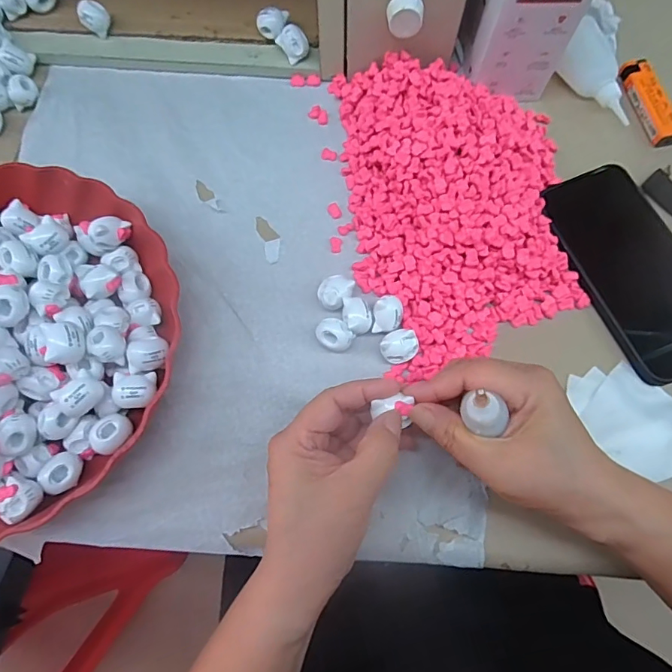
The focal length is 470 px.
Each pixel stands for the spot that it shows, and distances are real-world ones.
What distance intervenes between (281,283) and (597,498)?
0.787 feet

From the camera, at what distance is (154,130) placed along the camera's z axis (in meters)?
0.395

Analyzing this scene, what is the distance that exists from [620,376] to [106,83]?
0.475m

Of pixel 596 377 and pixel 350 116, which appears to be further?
pixel 350 116

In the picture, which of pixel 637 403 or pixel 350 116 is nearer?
pixel 637 403

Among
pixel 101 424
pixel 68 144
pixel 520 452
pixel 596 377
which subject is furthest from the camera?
pixel 68 144

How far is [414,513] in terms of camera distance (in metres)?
0.299

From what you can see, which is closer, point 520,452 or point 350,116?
point 520,452

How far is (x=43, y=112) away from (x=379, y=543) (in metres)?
0.432

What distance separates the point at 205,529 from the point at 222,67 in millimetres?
373

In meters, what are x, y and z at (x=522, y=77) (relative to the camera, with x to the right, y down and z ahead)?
(0.149, -0.208, 0.379)

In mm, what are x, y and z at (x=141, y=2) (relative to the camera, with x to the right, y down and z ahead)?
(-173, -296, 419)

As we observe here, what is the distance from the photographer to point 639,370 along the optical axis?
32.4cm

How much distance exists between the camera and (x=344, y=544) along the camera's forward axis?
0.796 feet

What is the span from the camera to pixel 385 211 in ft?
1.145

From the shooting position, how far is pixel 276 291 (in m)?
0.349

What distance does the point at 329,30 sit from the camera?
36.6 centimetres

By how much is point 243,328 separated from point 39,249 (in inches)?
5.79

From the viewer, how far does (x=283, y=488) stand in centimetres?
25.1

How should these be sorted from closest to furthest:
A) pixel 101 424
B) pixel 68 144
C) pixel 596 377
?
pixel 101 424 → pixel 596 377 → pixel 68 144

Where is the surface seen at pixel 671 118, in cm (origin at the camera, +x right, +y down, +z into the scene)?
(27.1, -17.6, 38.1)

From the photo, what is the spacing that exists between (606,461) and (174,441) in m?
0.257

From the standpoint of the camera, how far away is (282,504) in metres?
0.250
